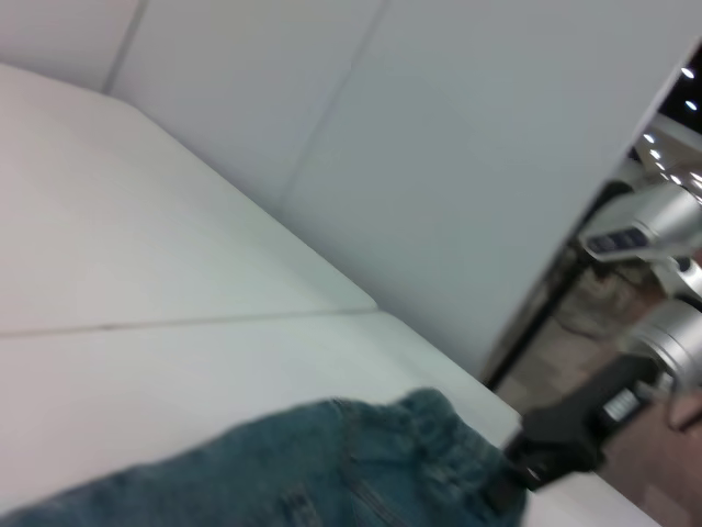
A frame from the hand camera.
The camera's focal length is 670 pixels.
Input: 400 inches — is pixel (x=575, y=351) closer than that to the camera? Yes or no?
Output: yes
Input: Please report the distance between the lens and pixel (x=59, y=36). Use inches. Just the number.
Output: 40.5
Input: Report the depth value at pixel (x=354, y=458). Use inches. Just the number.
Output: 18.0
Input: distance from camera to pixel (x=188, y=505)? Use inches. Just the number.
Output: 14.1
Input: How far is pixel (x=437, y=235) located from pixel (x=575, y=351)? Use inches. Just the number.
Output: 149.5
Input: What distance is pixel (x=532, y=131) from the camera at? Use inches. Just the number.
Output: 34.0
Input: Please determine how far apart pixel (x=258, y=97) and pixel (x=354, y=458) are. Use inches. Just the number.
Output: 28.3
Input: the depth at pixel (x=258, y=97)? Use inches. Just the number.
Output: 41.1
